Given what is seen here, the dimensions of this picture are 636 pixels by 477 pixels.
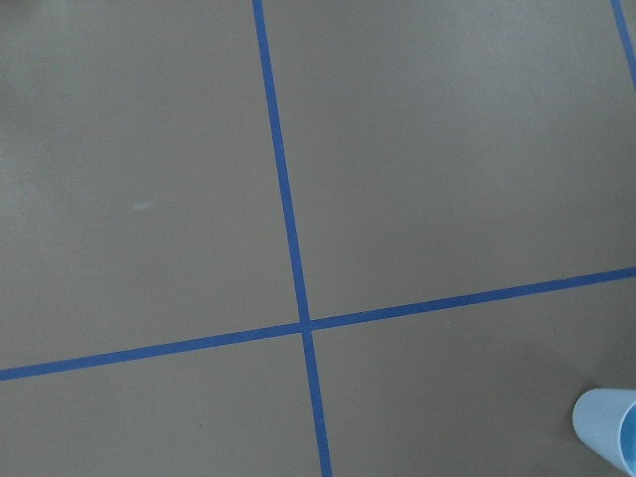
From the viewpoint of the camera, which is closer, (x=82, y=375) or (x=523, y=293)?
(x=82, y=375)

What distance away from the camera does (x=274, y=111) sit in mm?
498

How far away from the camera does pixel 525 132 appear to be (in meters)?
0.510

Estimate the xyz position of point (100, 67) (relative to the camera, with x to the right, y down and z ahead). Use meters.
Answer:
(-0.236, -0.188, 0.499)

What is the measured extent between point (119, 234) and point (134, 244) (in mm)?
19

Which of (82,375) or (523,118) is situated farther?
(523,118)

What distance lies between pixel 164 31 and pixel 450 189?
357 mm

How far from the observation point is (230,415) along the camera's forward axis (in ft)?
1.474

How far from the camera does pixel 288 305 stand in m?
0.467

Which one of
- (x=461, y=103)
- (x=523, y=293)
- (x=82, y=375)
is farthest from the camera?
(x=461, y=103)

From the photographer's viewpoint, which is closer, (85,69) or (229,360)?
(229,360)

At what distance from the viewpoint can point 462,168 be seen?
0.500m

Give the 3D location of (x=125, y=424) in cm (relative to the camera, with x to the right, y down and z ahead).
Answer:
(-18.6, 17.8, 44.4)

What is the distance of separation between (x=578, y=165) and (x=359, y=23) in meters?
0.291

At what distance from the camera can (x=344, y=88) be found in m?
0.508

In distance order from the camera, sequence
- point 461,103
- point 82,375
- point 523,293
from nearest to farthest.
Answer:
1. point 82,375
2. point 523,293
3. point 461,103

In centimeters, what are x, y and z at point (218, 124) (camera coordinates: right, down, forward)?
(-10.7, -12.4, 49.4)

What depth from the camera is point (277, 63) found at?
0.507 meters

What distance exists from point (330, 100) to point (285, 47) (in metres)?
0.079

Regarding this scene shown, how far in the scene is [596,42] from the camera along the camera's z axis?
53.2 centimetres

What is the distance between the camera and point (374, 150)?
498 mm

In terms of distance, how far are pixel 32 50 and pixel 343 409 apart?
50.5cm

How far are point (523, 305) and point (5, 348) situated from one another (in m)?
0.522
